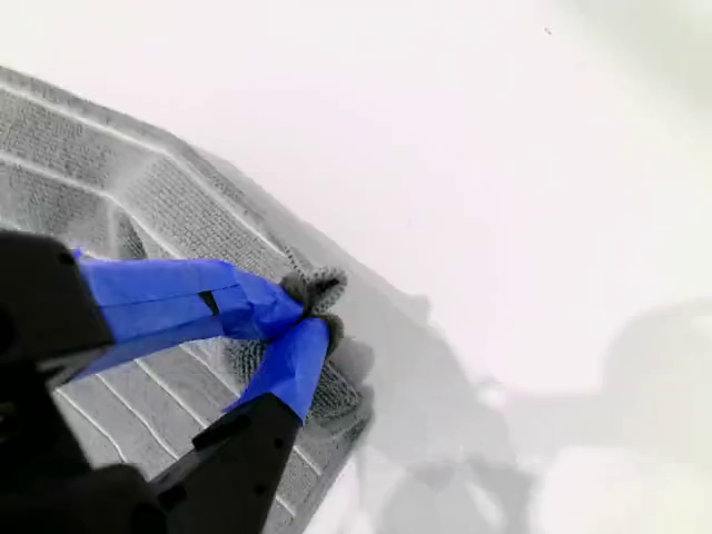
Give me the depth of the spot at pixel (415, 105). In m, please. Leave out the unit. 0.17
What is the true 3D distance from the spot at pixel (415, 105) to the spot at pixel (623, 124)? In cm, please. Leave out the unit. 6
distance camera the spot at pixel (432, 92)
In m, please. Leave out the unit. 0.17
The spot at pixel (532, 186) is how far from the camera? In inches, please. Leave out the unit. 6
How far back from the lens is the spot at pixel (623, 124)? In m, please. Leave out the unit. 0.15
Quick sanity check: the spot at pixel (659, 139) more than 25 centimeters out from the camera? No
